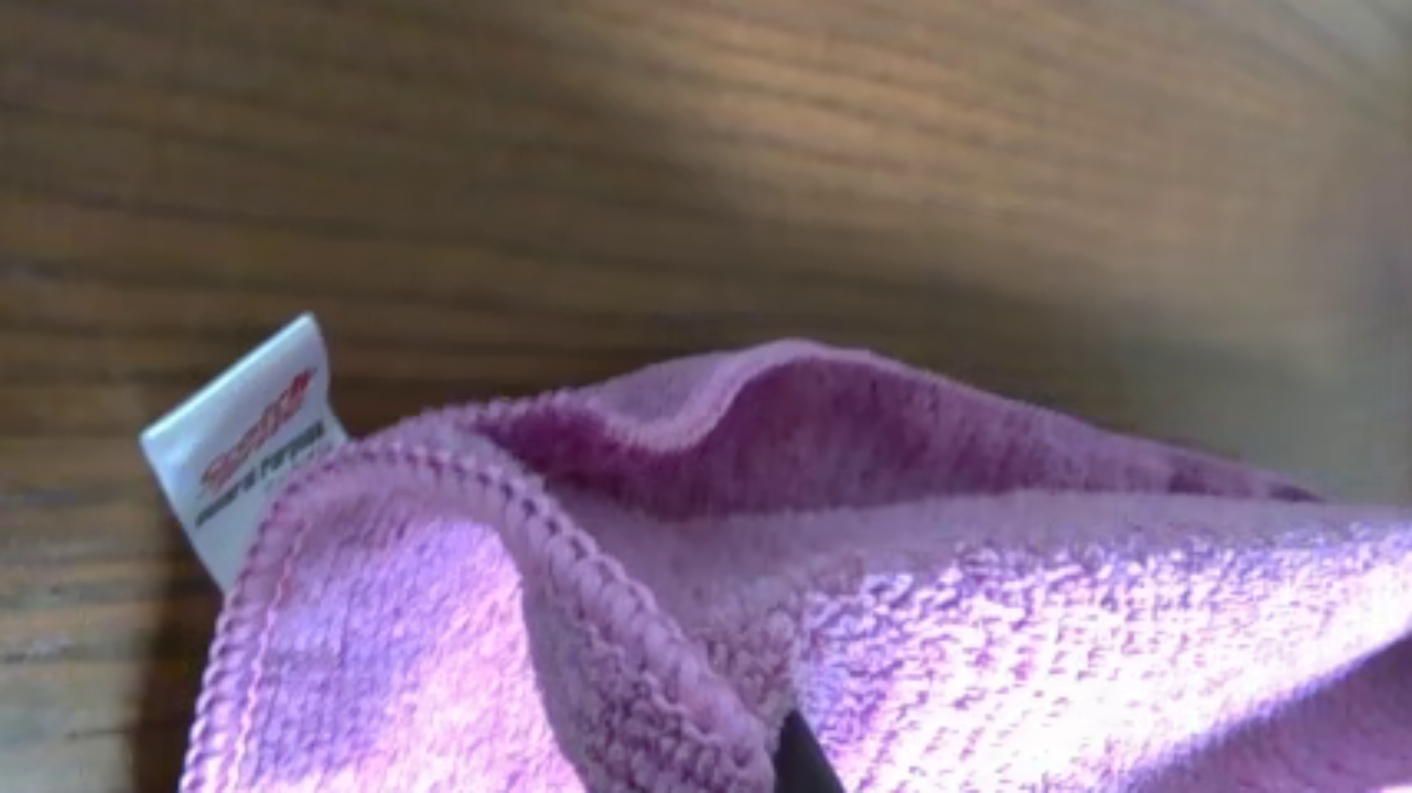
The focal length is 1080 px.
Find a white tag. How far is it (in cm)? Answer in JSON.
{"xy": [252, 427], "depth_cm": 12.1}
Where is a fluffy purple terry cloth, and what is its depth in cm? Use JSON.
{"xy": [1082, 636], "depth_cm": 15.6}
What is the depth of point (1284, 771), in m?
0.210
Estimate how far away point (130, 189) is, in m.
0.110
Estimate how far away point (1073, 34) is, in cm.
21.4
